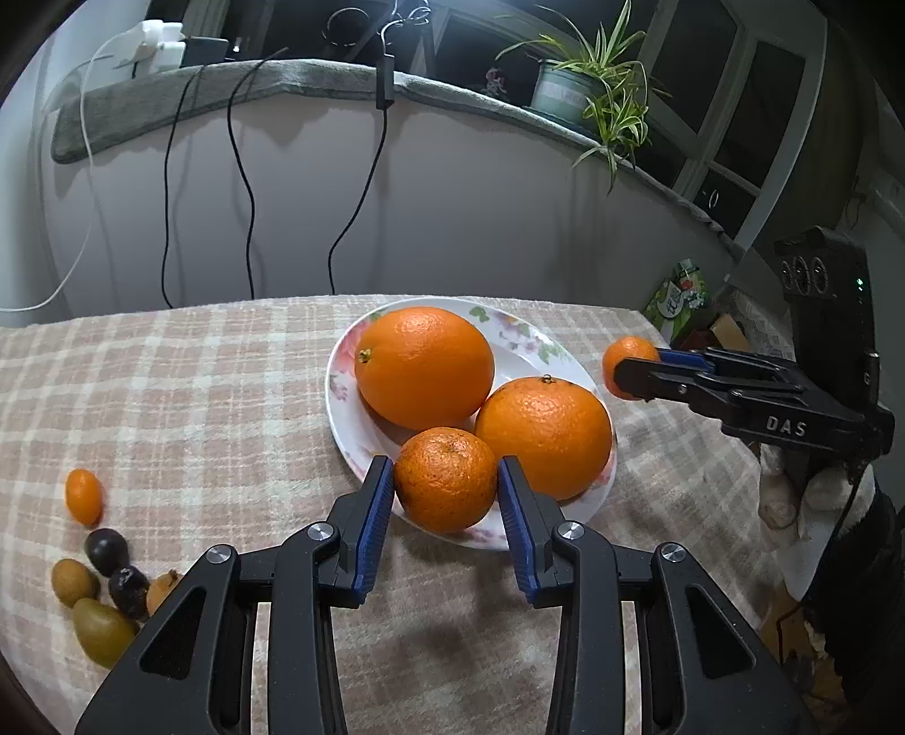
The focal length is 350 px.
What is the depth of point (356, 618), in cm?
12.3
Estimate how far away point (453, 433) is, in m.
0.12
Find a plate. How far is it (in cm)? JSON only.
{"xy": [523, 350], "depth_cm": 25.3}
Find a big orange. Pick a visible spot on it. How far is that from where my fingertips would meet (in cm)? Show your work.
Where the fingertips would meet: pixel (445, 466), depth ≈ 13.1 cm
Big orange: pixel (422, 363), depth ≈ 15.7 cm
Forward = object depth − fingertip depth = 15.7 − 13.1 = 2.6 cm
Right of the fingertips ≈ -1.0 cm
Down from the fingertips ≈ -4.0 cm
Distance = √(forward² + right² + down²) = √(2.6² + (-1.0)² + (-4.0)²) = 4.9 cm
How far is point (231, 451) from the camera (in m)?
0.16
